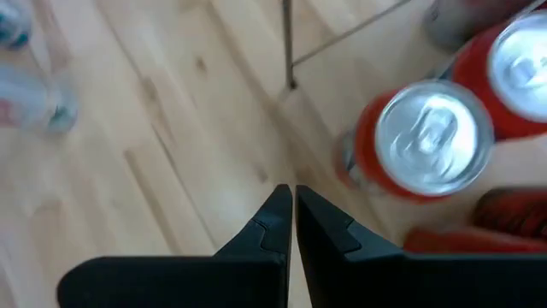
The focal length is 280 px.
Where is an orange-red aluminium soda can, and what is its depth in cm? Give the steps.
Position in the image: (414, 149)
Edge pixels: (402, 196), (428, 81)
Span in the image = √((428 − 402)² + (196 − 81)²) = 118 px
True span ≈ 5.8 cm
Distance = focal length × true span / span in the image = 280 × 5.8 / 118 = 13.8 cm
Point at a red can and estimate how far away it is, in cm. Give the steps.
Position in the image: (500, 64)
Edge pixels: (499, 25), (499, 139)
Span in the image = 139 − 25 = 114 px
True span ≈ 5.9 cm
Distance = focal length × true span / span in the image = 280 × 5.9 / 114 = 14.5 cm
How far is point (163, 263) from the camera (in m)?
0.034
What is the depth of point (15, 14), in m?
0.321
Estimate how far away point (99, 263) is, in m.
0.034
